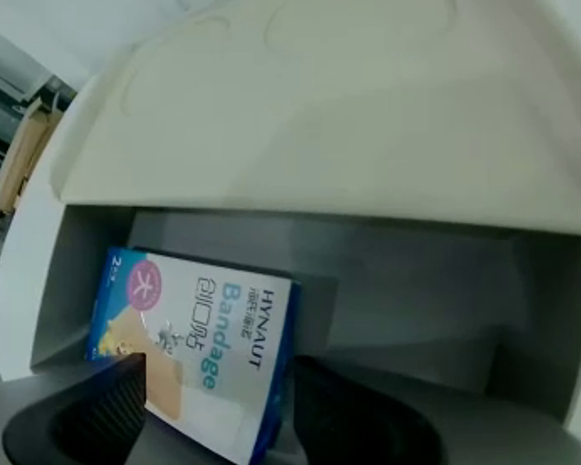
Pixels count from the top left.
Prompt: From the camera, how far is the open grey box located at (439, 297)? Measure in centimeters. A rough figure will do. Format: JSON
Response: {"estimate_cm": 9}

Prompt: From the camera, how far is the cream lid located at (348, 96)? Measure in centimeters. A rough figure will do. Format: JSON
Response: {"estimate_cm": 8}

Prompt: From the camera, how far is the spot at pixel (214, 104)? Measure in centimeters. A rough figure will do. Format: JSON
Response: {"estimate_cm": 9}

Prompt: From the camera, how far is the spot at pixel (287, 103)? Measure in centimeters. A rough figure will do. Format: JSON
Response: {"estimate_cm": 8}

